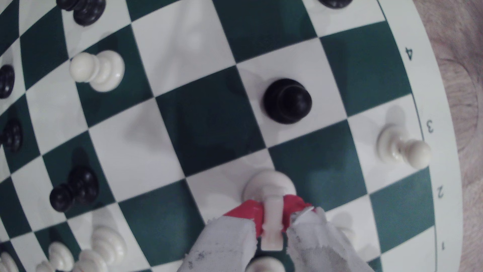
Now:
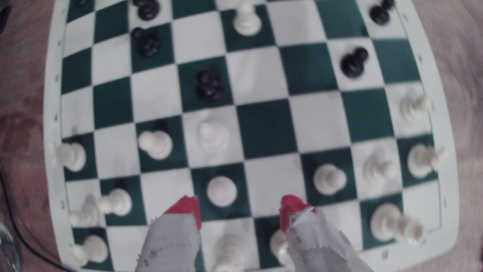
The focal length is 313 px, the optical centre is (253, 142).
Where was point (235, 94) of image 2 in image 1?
[111, 186]
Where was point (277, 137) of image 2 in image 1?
[182, 236]
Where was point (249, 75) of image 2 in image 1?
[119, 154]
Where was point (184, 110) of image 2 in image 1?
[66, 215]
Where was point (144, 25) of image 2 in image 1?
[1, 105]
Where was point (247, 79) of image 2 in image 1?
[118, 161]
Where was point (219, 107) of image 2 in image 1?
[99, 207]
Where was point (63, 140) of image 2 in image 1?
out of view
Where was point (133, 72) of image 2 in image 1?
[9, 171]
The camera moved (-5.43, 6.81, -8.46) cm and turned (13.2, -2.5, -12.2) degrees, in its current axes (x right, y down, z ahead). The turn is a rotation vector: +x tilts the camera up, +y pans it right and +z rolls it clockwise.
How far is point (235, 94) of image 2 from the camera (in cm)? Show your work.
Same point in image 1: (111, 186)
Lens distortion: too large to triangulate
Estimated depth ≈ 21.0 cm
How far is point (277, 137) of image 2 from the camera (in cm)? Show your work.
Same point in image 1: (182, 236)
Lens distortion: too large to triangulate
Estimated depth ≈ 20.7 cm
